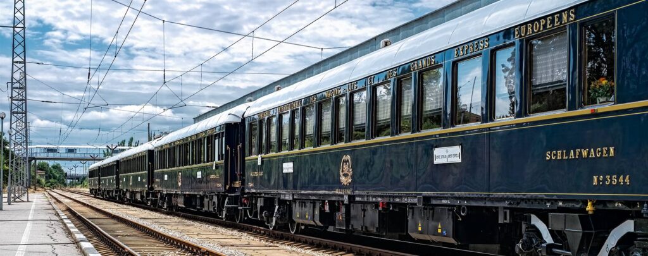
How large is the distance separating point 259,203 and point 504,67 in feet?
35.8

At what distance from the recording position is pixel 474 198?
9141 mm

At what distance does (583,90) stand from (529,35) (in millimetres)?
1108

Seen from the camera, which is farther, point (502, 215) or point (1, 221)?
point (1, 221)

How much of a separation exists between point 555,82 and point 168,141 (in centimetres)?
2579

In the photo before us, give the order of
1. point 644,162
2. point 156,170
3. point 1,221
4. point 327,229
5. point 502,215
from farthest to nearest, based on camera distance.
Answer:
point 156,170 > point 1,221 > point 327,229 > point 502,215 > point 644,162

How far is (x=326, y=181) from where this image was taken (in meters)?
14.0

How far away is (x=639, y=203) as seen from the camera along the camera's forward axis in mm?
6664

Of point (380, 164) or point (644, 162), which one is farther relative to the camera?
point (380, 164)

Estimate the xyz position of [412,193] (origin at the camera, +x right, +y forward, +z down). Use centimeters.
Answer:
(129, 1066, 95)

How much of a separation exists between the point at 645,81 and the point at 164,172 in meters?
27.7

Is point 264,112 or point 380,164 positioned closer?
point 380,164

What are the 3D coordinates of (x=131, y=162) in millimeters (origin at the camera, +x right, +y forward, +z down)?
(-11775, 44906, 2127)

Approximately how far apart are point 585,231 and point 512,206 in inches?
43.8

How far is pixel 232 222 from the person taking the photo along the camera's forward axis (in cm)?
2212

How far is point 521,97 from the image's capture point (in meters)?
8.21

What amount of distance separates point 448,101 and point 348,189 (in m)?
3.71

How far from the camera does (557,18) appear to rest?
7734mm

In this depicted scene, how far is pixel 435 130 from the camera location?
10.0 m

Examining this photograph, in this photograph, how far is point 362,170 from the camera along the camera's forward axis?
12.4 meters

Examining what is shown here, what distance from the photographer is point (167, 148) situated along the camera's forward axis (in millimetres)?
32062

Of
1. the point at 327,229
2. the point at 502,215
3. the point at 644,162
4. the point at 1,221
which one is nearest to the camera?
the point at 644,162

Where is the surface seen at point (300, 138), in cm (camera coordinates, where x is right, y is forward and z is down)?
(-49, 1546, 21)
